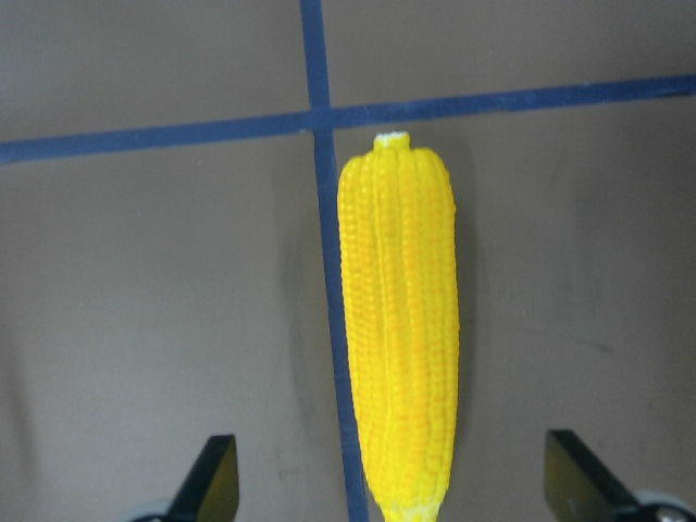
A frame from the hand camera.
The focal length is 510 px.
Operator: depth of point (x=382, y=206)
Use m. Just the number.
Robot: 0.201
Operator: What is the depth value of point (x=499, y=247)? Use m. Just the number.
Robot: 0.246
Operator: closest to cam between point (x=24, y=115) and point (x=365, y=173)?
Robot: point (x=365, y=173)
